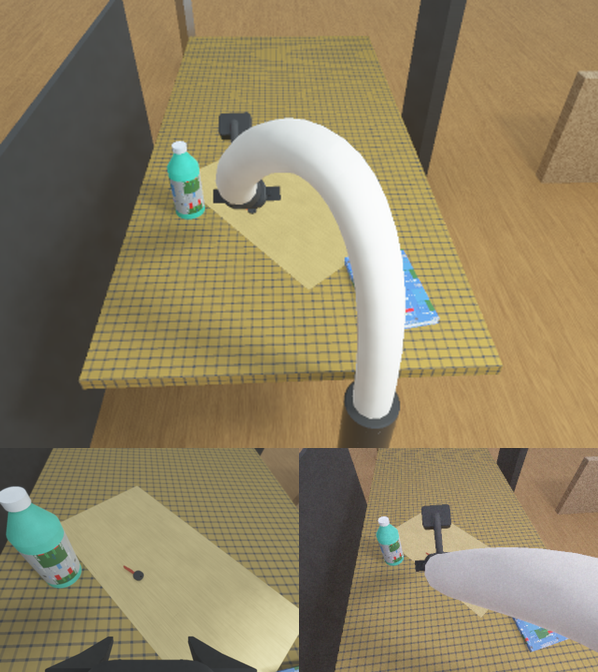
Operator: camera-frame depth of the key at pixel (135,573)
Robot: 36.4 cm
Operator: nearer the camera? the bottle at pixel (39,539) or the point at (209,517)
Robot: the bottle at pixel (39,539)
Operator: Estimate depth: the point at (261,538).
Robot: 44.3 cm
